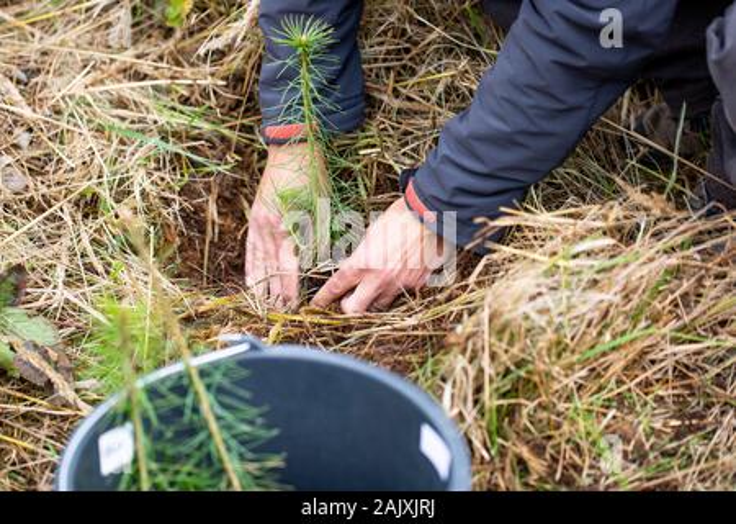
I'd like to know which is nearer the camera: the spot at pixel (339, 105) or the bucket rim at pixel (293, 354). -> The bucket rim at pixel (293, 354).
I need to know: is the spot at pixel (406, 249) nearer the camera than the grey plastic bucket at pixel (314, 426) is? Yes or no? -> No.
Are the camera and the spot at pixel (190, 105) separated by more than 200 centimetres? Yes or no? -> No.
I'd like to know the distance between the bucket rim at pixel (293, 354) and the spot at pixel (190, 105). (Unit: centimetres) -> Approx. 63 centimetres.
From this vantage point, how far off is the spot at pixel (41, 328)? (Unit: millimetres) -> Approx. 1415 millimetres.
